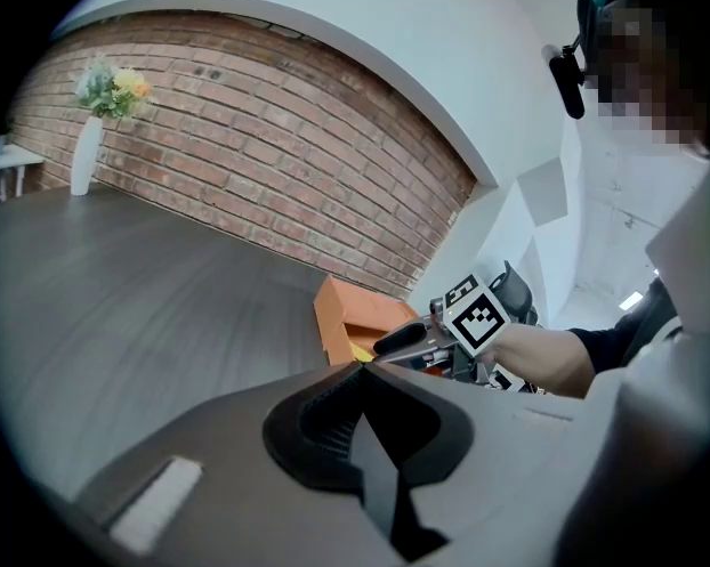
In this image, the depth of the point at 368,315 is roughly 31.8 cm.
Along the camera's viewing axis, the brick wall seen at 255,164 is 39.8 cm out.
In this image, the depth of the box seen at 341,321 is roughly 25.6 cm.
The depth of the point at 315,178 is 47.0 cm.
